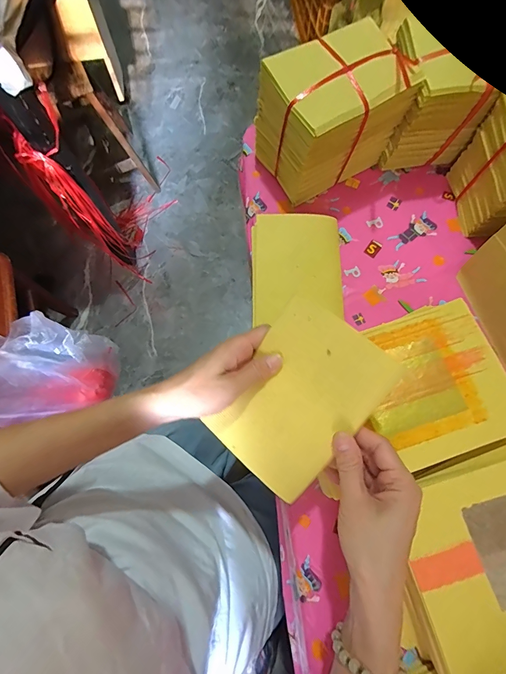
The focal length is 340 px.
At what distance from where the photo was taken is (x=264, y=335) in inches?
12.73

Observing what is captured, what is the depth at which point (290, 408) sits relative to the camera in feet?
1.04

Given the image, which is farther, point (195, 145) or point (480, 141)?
point (195, 145)

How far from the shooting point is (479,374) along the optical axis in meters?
0.38

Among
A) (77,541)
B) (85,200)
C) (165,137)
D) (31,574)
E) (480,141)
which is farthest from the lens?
(165,137)

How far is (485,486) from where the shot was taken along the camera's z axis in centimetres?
34.6

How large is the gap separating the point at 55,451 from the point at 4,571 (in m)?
0.10

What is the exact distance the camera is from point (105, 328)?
4.118 ft

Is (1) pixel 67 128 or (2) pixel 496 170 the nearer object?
(2) pixel 496 170

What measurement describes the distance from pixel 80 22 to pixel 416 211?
3.401 ft

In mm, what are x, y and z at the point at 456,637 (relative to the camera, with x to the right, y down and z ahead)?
(180, 266, 297)

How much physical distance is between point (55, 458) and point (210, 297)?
1030 mm

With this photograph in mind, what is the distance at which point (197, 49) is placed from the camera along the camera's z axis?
1.61 m

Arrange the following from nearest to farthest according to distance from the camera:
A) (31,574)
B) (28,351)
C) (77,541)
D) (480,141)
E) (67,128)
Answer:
(31,574) < (77,541) < (480,141) < (28,351) < (67,128)

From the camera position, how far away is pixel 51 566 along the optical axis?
25.0cm

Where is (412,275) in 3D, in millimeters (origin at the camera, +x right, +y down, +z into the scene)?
(230, -88, 484)

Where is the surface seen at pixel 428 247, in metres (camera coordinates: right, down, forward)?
(0.260, -0.133, 0.498)

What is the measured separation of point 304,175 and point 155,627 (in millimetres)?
525

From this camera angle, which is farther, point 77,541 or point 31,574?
point 77,541

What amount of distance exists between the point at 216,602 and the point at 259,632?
0.10 meters

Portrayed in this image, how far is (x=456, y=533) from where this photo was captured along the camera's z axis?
33.0 cm

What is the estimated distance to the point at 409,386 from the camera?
1.247ft

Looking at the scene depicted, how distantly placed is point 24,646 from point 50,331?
541mm
